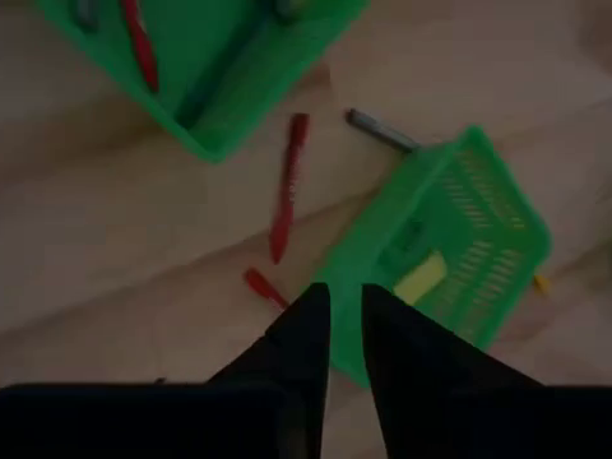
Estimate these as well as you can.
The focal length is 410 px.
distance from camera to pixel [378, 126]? Around 26.4 cm.
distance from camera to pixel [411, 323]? Around 7.9 cm.
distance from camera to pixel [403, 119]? Around 27.7 cm.
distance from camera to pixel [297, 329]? Around 7.5 cm.
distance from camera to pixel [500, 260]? Around 28.4 cm.
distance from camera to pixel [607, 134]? Around 37.4 cm.
